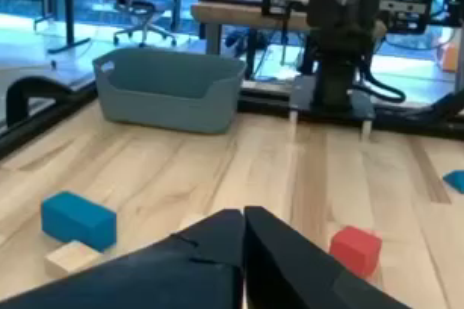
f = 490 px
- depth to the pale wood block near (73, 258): 0.372 meters.
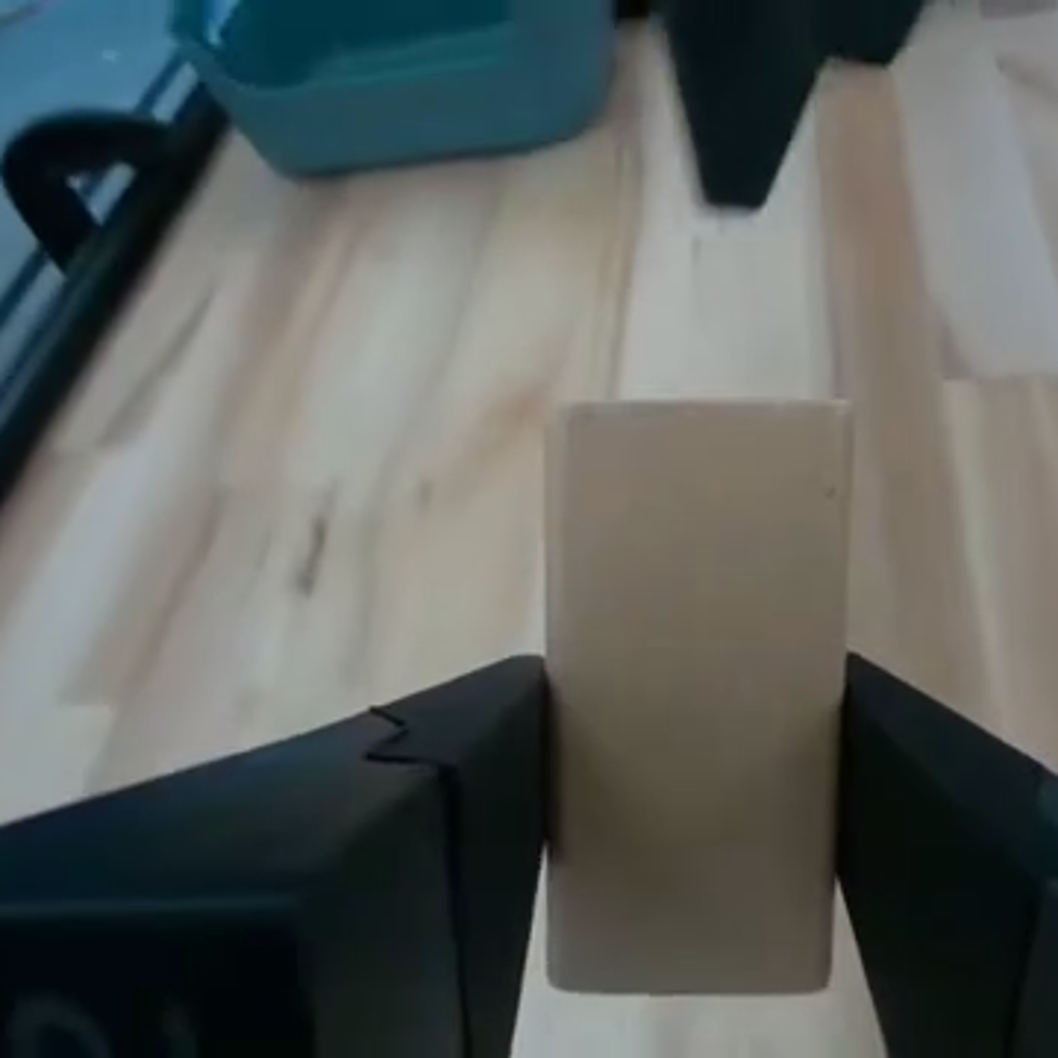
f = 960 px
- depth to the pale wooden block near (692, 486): 0.094 meters.
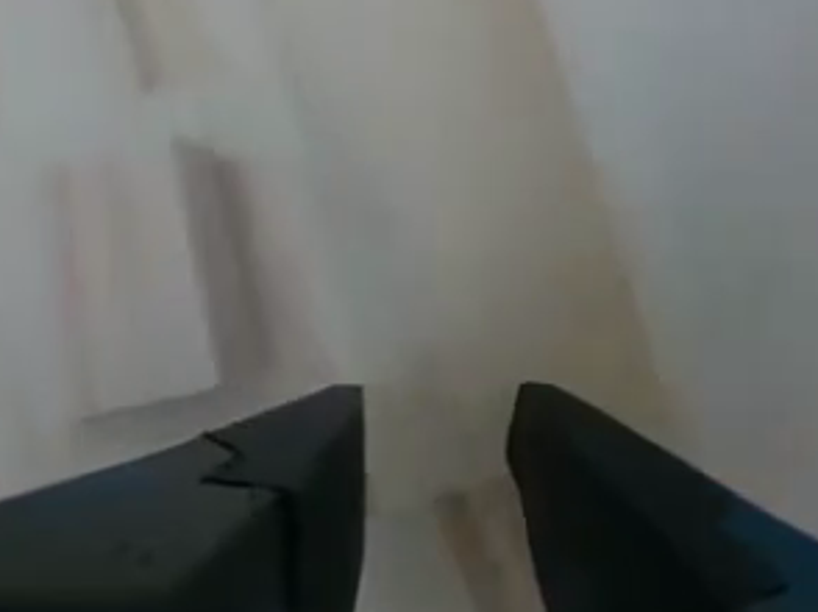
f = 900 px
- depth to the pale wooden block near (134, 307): 0.123 meters.
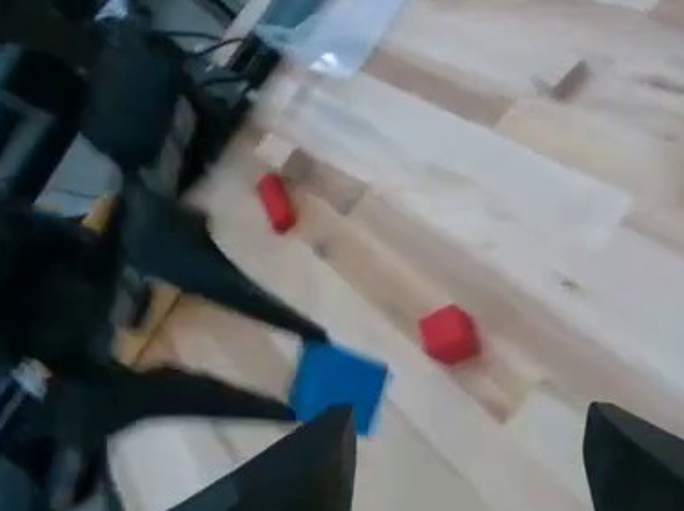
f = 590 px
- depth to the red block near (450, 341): 0.403 meters.
